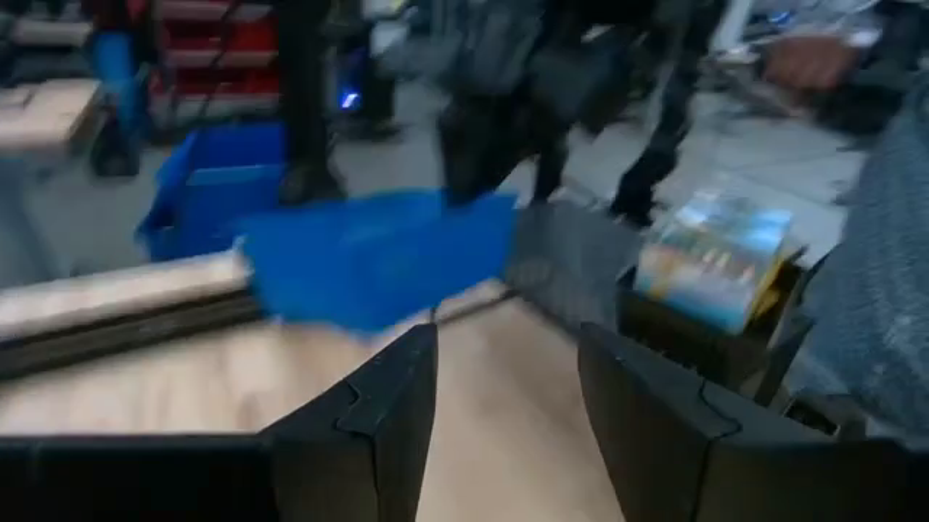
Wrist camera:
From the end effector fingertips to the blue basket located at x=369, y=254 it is 129 millimeters.
